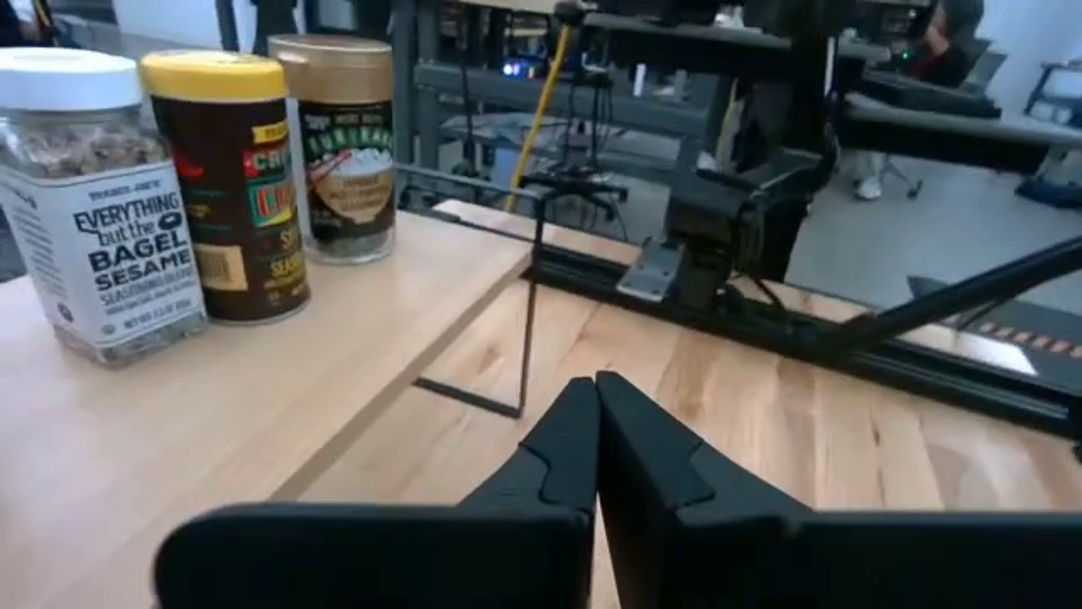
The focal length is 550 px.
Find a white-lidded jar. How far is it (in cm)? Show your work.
Position in the image: (92, 203)
Opposite edges: (36, 47), (150, 353)
Apparent span = √((150 − 36)² + (353 − 47)²) = 327 px
Actual span ≈ 11.0 cm
Depth = focal length × actual span / apparent span = 550 × 11.0 / 327 = 18.5 cm
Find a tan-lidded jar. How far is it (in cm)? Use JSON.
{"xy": [335, 66], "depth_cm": 25.7}
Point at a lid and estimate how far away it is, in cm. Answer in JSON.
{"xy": [186, 75], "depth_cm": 19.2}
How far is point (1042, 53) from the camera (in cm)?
401.5
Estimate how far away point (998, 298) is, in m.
0.469
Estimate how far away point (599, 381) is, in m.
0.105
